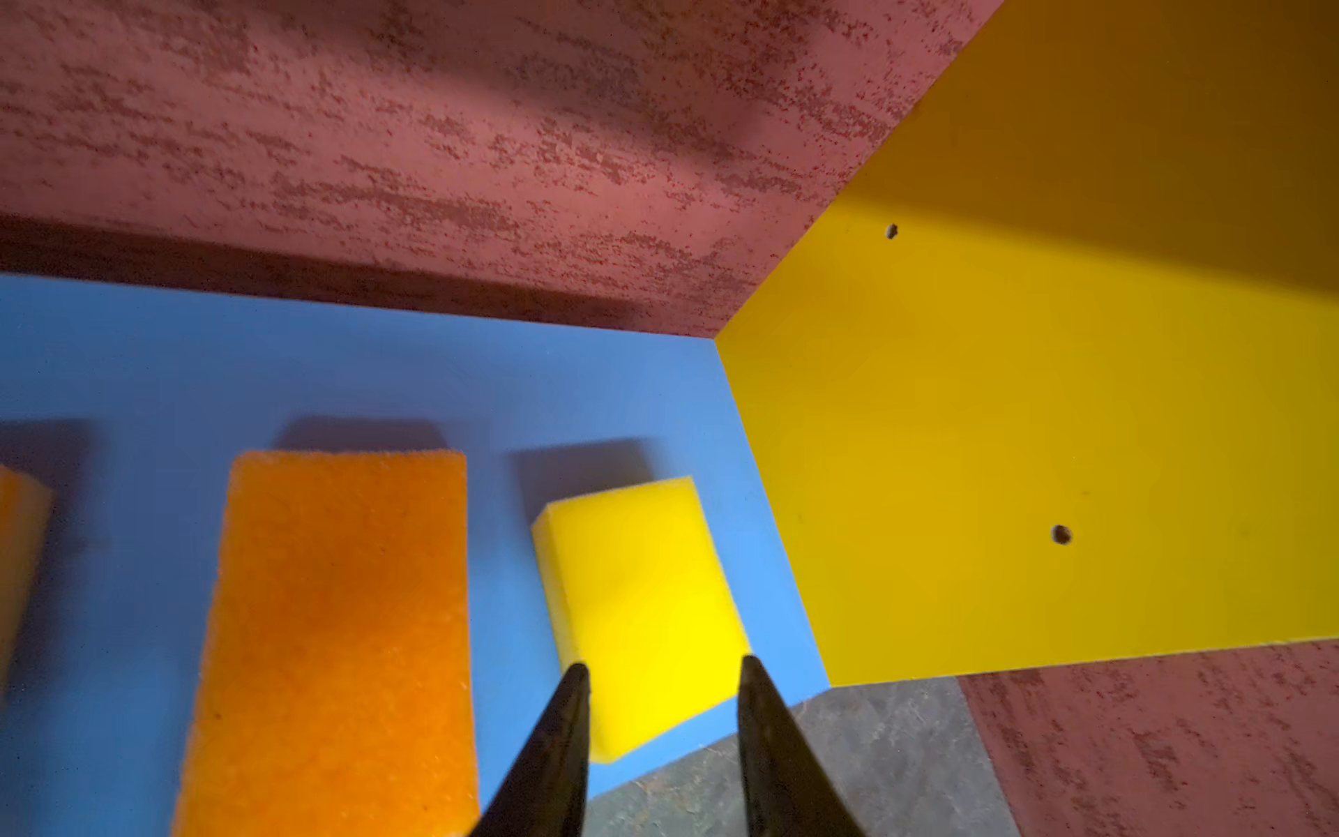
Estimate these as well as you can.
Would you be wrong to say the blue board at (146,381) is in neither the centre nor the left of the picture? yes
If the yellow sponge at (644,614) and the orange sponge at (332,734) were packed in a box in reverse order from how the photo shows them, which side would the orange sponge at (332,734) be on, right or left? right
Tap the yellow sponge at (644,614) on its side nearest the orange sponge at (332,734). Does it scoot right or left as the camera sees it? right
